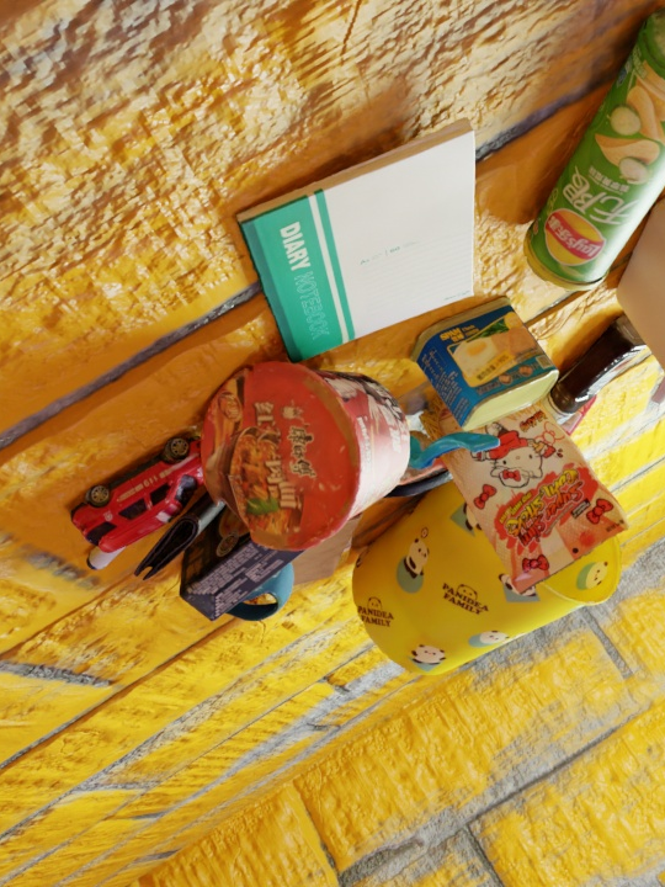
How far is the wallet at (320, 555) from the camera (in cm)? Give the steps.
Endpoints: (289, 567), (361, 518)
Real size: about 8.8 cm
Size in pixels = sqrt((361 - 289)^2 + (567 - 518)^2) = 87 px
Focal length: about 1130 px
Distance from the camera = focal length * real size / size in pixels = 1130 * 8.8 / 87 = 114.3 cm
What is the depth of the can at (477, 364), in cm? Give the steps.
Endpoints: (453, 316), (516, 411)
Real size: about 9.8 cm
Size in pixels = sqrt((516 - 453)^2 + (411 - 316)^2) = 114 px
Distance from the camera = focal length * real size / size in pixels = 1130 * 9.8 / 114 = 97.1 cm
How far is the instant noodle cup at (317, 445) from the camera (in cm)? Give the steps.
Endpoints: (200, 455), (409, 455)
Real size: about 15.8 cm
Size in pixels = 409 - 200 = 209 px
Distance from the camera = focal length * real size / size in pixels = 1130 * 15.8 / 209 = 85.4 cm
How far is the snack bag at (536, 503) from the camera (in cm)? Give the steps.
Endpoints: (434, 392), (556, 573)
Real size: about 20.9 cm
Size in pixels = sqrt((556 - 434)^2 + (573 - 392)^2) = 218 px
Distance from the camera = focal length * real size / size in pixels = 1130 * 20.9 / 218 = 108.3 cm
